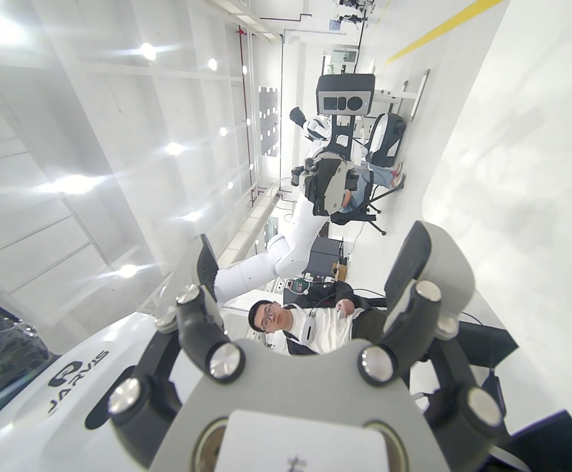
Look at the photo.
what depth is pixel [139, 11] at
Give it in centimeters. Approximately 323 centimeters.
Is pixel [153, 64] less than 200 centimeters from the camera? No.
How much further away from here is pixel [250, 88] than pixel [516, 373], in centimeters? Approximately 528 centimeters.
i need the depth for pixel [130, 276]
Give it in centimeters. Approximately 361 centimeters.
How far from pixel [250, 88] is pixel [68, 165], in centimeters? Approximately 469 centimeters.
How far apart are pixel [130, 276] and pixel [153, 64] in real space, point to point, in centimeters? Approximately 382 centimeters.
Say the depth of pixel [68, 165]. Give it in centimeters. Approximately 276 centimeters.
